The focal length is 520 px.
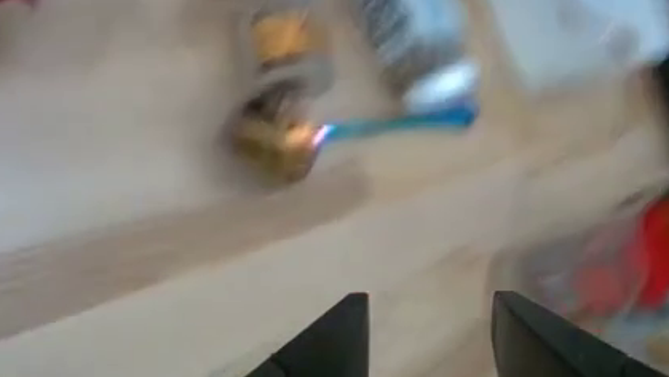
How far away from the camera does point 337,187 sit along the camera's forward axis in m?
0.287

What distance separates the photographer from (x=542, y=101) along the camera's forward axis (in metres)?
0.428

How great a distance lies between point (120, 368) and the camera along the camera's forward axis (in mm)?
207

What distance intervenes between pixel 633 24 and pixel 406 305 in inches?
13.28

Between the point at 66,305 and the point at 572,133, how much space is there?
1.329ft

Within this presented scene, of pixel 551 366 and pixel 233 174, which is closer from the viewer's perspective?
pixel 551 366

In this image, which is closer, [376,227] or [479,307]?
[376,227]

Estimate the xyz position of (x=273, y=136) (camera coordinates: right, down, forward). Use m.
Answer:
(-0.028, -0.024, 0.255)

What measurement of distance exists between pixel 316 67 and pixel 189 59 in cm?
7.1

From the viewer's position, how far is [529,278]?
351 mm

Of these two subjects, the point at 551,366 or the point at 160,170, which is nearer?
the point at 551,366

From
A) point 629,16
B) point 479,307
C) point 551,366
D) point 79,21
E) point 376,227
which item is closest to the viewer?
point 551,366

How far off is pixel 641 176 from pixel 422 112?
1.047 ft

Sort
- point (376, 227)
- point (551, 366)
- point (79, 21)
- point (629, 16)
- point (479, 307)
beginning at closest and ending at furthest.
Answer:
1. point (551, 366)
2. point (79, 21)
3. point (376, 227)
4. point (479, 307)
5. point (629, 16)

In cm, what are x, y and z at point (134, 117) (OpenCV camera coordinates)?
(-8.5, -3.0, 23.6)

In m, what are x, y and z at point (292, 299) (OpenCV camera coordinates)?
(-0.020, 0.055, 0.255)

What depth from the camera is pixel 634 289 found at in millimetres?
294

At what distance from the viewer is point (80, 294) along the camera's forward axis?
207 millimetres

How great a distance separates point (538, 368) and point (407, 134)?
0.847 feet

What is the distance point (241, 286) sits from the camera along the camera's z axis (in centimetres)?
24.2

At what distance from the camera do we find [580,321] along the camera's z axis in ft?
1.126

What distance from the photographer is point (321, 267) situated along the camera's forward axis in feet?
0.880

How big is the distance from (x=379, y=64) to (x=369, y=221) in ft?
0.330
